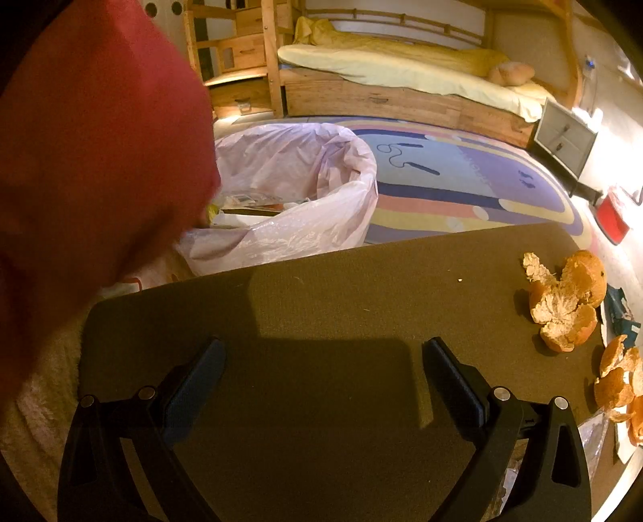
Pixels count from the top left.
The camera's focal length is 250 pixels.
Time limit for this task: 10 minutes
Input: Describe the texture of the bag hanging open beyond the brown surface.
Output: thin, crinkled plastic
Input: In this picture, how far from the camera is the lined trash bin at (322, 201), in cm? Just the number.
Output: 21
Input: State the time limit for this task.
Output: 10 minutes
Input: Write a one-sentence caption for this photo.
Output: A gripper reaches over a brown surface with orange peels at its edge, in a room with a wooden bed and a colourful rug.
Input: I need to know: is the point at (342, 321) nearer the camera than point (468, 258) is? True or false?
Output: true
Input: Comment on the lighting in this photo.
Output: Bright light comes from the right side, while a dark shadow falls across the near part of the scene.
